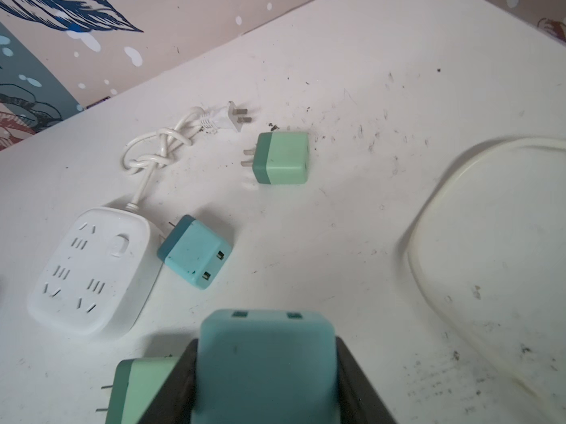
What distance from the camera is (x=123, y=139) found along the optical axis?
33.0 cm

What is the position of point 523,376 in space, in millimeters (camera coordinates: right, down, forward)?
(131, 84, 163)

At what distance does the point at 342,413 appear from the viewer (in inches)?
3.06

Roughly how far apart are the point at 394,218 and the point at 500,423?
0.394ft

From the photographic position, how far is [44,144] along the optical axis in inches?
14.34

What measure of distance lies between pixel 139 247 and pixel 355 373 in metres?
0.19

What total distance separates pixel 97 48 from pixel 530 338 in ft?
1.74

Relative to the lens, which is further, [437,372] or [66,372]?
[66,372]

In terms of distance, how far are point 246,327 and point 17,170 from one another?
0.46 metres

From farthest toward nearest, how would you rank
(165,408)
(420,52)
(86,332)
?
(420,52)
(86,332)
(165,408)

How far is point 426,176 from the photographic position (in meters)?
0.23

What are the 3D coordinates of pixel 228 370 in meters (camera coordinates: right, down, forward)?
(-0.015, 0.041, 0.077)

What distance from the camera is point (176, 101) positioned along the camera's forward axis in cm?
34.1

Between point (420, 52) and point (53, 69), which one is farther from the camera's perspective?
point (53, 69)

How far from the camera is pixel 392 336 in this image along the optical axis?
0.603ft

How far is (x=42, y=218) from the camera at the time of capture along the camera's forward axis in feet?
0.97

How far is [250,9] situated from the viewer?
15.30 inches

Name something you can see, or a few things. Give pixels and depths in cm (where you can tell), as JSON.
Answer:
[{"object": "white cord", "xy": [416, 261]}, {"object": "teal plug", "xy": [265, 376], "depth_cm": 7.8}]
